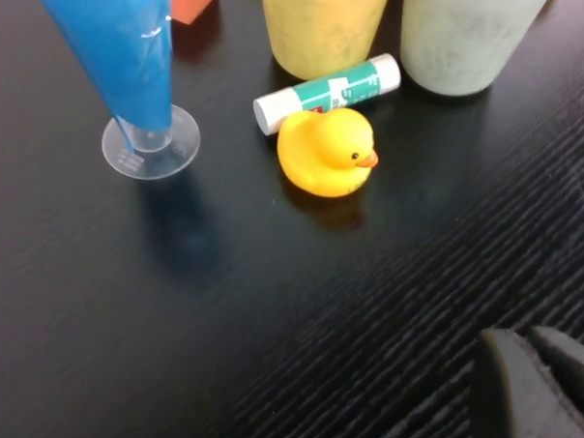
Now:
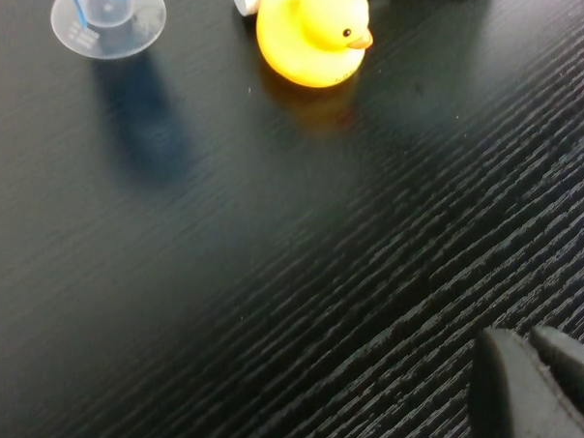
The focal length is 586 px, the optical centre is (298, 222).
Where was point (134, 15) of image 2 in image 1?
[173, 140]
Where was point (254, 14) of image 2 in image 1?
[275, 134]
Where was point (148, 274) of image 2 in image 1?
[189, 373]
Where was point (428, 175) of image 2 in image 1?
[433, 274]
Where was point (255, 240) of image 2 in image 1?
[282, 339]
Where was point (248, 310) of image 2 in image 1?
[276, 405]
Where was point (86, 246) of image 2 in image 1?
[136, 349]
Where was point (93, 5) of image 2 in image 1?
[138, 135]
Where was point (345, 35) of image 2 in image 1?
[353, 158]
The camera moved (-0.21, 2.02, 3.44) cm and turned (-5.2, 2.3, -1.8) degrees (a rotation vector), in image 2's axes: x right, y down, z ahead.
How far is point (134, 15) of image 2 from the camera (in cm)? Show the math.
Same point in image 1: (173, 140)
Lens distortion: small
Without the rotation = (173, 140) rotated by (5.2, -2.3, 1.8) degrees = (149, 79)
Shift in y = 79 - 15 = 64 px
Pixels from centre = 79 - 222 = -143 px
Depth = (focal length × move down - pixels from centre × move ahead) / shift = (586 × 2.02 - (-143) × 3.44) / 64 = (1183.72 - (-491.92)) / 64 = 1675.64 / 64 = 26.2 cm
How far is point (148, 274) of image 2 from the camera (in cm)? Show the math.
Same point in image 1: (189, 373)
Lens distortion: small
Without the rotation = (189, 373) rotated by (5.2, -2.3, 1.8) degrees = (163, 315)
Shift in y = 315 - 274 = 41 px
Pixels from centre = 315 - 222 = 93 px
Depth = (focal length × move down - pixels from centre × move ahead) / shift = (586 × 2.02 - 93 × 3.44) / 41 = (1183.72 - 319.92) / 41 = 863.8 / 41 = 21.1 cm
